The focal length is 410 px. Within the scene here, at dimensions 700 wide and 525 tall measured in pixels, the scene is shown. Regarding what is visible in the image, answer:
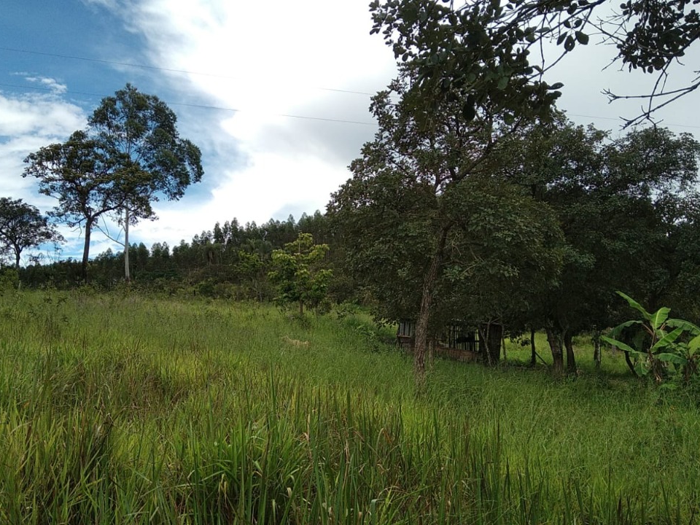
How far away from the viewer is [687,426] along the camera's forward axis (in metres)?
4.86

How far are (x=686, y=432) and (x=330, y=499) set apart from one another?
4.97m

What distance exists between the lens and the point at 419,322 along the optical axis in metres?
6.77

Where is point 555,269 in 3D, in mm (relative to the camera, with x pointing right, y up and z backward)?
(3670, -130, -7830)

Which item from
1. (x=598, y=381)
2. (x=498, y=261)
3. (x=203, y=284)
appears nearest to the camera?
(x=498, y=261)

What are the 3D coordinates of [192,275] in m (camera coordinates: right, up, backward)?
(-16.25, -1.34, -40.96)

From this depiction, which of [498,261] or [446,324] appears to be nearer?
[498,261]

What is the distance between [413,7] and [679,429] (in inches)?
200

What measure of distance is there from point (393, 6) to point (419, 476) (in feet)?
8.36

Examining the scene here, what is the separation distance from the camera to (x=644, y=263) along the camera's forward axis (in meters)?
11.9

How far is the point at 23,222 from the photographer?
31.4 metres

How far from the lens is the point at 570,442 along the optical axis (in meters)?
3.90

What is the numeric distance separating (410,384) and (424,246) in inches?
82.3

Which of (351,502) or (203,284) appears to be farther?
(203,284)

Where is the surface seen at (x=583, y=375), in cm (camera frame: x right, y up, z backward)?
(712, -350, -1341)

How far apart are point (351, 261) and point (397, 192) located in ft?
4.59

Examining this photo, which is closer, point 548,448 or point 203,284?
point 548,448

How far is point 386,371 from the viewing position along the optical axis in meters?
6.62

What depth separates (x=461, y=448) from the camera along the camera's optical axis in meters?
2.19

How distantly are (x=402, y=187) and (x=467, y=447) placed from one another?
206 inches

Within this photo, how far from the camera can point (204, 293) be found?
71.2 feet

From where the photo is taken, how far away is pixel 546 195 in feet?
40.0

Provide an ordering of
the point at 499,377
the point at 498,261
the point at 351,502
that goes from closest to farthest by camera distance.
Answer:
the point at 351,502 → the point at 498,261 → the point at 499,377
